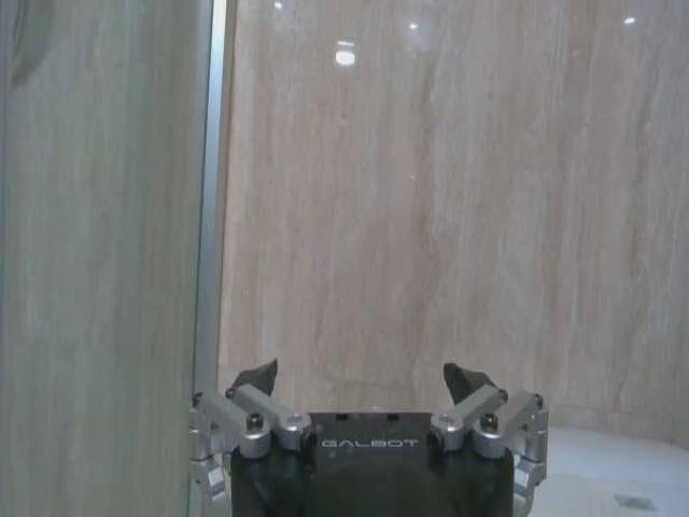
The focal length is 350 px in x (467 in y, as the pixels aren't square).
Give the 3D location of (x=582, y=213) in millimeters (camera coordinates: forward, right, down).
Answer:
(636, 431, -68)

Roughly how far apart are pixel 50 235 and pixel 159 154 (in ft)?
0.706

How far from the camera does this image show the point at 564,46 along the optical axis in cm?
63.3

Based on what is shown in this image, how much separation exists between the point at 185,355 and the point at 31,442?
0.966 ft

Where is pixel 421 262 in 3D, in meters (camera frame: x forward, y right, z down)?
(0.630, 0.132, -0.001)

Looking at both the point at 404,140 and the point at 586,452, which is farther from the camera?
the point at 404,140

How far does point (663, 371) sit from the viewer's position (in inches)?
24.76

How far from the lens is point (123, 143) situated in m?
0.598

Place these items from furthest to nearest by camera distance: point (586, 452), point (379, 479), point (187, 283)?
1. point (187, 283)
2. point (586, 452)
3. point (379, 479)

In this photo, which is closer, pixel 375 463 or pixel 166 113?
pixel 375 463

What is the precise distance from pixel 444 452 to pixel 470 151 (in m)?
0.585

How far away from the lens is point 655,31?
25.08 inches

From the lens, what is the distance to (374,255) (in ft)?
2.053

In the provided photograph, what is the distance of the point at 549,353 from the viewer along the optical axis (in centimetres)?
63.4

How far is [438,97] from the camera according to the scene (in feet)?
2.061

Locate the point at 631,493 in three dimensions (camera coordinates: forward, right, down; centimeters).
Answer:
(37.9, 31.0, 18.9)

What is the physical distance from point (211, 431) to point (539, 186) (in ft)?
2.171

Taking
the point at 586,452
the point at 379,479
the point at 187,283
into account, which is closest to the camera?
the point at 379,479

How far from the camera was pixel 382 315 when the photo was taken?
2.051 feet

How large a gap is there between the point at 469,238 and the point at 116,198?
2.043 feet

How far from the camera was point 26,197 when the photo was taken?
23.26 inches

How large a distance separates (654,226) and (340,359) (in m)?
0.602

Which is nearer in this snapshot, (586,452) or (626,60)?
(586,452)
